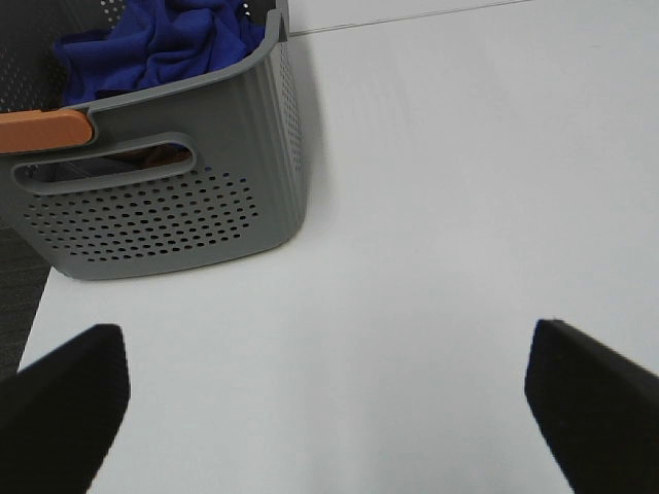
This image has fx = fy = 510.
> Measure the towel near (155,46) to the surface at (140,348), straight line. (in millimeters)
299mm
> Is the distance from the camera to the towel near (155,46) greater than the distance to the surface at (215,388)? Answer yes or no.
yes
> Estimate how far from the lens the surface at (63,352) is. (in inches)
3.9in
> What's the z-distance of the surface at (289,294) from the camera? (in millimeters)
427mm
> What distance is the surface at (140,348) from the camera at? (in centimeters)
41.1cm
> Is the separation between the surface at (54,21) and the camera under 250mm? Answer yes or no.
no
